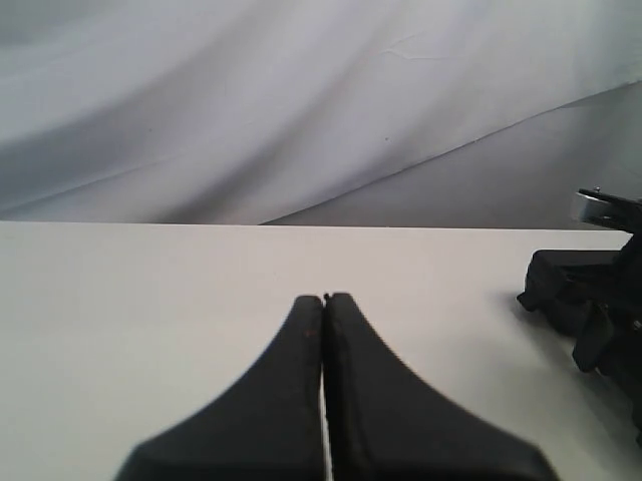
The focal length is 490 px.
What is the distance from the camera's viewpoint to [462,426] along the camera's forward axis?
0.064m

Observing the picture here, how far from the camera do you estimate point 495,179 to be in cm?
100.8

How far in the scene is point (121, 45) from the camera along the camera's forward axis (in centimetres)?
82.1

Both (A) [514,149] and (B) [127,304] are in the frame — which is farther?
(A) [514,149]

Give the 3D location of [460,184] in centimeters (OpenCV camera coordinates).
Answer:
(28.8, -6.8, 100.4)

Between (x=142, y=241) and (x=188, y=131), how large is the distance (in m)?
0.288

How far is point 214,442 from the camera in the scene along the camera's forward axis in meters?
0.057

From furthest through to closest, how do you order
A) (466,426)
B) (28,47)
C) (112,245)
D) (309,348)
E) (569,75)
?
(569,75)
(28,47)
(112,245)
(309,348)
(466,426)

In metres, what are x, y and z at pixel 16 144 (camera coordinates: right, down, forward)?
(-0.516, -0.125, 0.850)

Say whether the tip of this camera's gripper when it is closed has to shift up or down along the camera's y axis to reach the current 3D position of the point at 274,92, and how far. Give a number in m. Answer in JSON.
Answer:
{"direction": "up", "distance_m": 0.254}

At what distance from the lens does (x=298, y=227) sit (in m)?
0.713

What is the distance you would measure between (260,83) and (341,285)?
449 mm

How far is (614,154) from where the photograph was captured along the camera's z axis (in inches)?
39.50

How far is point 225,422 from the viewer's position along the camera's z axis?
0.063m

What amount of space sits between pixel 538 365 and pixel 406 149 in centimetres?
56.8

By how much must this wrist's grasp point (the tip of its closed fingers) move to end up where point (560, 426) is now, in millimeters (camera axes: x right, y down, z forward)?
(184, 129, 266)

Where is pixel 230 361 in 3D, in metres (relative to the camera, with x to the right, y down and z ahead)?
(-0.079, 0.128, 0.442)

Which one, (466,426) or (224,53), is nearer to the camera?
(466,426)

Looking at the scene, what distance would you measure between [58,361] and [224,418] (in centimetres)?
44.3

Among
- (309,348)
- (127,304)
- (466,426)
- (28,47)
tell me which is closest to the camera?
(466,426)

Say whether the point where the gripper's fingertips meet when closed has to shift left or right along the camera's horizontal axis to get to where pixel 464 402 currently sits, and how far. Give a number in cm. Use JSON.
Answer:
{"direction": "right", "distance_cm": 11.7}

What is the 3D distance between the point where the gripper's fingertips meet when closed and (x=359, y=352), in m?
0.033

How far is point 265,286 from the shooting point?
22.13 inches

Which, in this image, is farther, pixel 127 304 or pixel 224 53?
pixel 224 53

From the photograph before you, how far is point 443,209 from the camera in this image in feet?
3.367

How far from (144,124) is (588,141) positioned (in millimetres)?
846

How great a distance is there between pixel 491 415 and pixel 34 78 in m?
0.835
